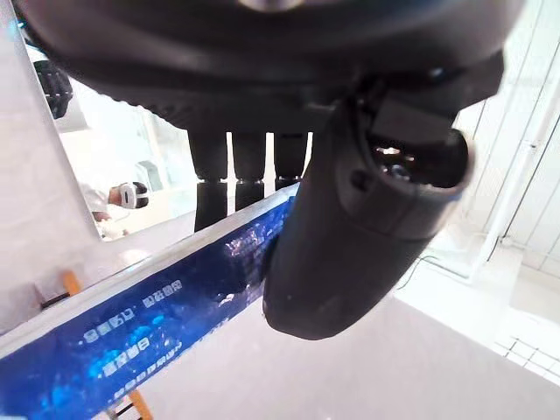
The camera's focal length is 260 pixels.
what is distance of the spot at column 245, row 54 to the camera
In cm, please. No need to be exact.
Approx. 4 cm

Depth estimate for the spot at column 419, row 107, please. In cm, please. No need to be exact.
Approx. 5 cm

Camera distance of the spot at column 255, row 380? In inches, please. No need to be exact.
Approx. 32 in

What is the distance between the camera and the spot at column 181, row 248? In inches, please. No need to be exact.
Approx. 3 in

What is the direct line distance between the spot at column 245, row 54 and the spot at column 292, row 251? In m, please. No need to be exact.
Approx. 0.05 m

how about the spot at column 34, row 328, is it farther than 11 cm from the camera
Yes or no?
No

